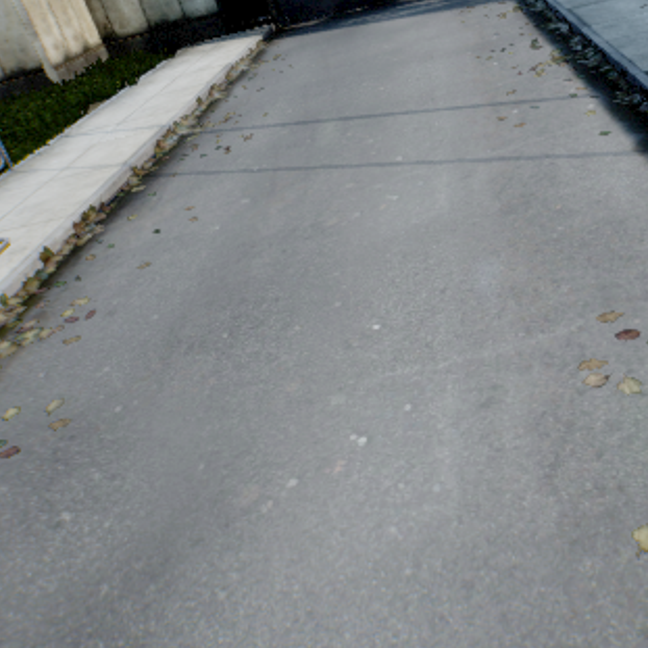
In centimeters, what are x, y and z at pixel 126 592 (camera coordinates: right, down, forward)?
(-105, 140, 415)

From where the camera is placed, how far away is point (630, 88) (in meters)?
7.86

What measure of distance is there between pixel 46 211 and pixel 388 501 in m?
7.67

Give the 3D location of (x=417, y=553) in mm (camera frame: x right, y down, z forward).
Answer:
(506, 1135, 3704)

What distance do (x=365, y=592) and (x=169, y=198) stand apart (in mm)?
6948

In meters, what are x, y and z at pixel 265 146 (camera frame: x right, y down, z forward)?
(-0.89, -2.80, 10.18)

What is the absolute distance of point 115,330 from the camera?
6.69 metres

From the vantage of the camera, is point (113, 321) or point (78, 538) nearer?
point (78, 538)

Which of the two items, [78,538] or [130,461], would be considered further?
[130,461]

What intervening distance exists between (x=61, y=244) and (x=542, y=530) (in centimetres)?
725

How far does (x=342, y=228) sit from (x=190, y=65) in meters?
12.5

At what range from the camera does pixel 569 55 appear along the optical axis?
9793 millimetres

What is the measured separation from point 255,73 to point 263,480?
12.7m

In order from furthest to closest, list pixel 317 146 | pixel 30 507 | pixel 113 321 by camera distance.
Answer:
pixel 317 146 → pixel 113 321 → pixel 30 507

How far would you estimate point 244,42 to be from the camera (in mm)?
18314

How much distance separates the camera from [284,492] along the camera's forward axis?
434 cm

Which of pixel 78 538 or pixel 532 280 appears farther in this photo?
pixel 532 280

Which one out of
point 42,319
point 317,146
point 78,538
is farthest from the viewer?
point 317,146

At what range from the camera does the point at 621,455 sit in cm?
373

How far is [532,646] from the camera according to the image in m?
3.15

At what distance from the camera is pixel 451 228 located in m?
6.35

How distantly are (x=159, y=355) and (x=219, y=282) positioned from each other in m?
1.10

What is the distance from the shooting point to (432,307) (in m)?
5.39
